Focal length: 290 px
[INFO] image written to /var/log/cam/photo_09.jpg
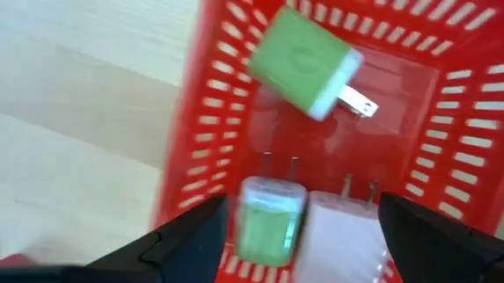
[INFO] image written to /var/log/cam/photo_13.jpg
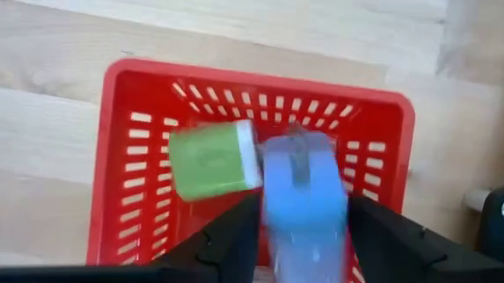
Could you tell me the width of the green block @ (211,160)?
3.7 centimetres
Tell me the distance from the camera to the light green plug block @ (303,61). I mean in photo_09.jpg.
11.0 centimetres
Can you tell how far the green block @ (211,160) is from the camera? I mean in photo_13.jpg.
12.3 centimetres
